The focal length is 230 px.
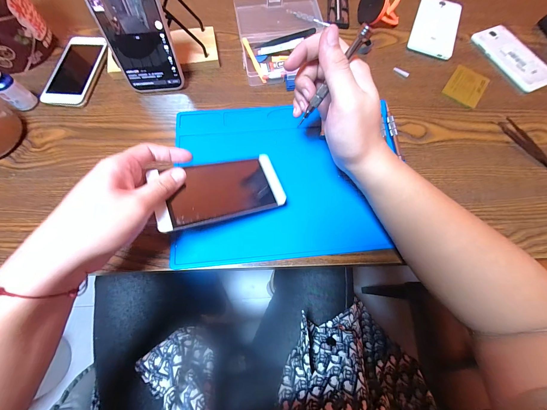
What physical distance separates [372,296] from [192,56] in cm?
102.4

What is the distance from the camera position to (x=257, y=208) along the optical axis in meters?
0.276

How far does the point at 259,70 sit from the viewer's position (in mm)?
376

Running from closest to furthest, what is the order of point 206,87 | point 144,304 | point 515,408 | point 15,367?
1. point 15,367
2. point 515,408
3. point 206,87
4. point 144,304

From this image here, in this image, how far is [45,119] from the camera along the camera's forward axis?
0.350 meters

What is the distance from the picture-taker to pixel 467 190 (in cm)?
32.5

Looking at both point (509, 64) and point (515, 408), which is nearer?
point (515, 408)

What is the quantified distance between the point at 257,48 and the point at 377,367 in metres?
0.621

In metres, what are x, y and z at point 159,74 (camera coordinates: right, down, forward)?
(-0.170, -0.194, 0.348)

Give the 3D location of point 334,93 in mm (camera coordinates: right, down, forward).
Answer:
(52, -94, 199)

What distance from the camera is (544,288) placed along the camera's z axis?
22.0 cm

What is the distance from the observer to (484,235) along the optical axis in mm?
234

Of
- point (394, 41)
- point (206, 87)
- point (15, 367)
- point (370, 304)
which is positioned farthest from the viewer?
point (370, 304)

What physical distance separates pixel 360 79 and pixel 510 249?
21.9 centimetres

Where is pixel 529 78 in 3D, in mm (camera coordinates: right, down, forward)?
(432, -214, 394)

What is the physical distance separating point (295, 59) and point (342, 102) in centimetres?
6.6

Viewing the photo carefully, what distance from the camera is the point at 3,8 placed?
1.041ft

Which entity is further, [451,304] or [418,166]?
[418,166]

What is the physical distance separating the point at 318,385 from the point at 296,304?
0.146m

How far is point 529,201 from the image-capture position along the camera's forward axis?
0.324 meters

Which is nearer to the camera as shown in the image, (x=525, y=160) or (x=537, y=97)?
(x=525, y=160)

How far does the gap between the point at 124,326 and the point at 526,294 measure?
0.585 m

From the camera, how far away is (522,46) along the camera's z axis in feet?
1.364
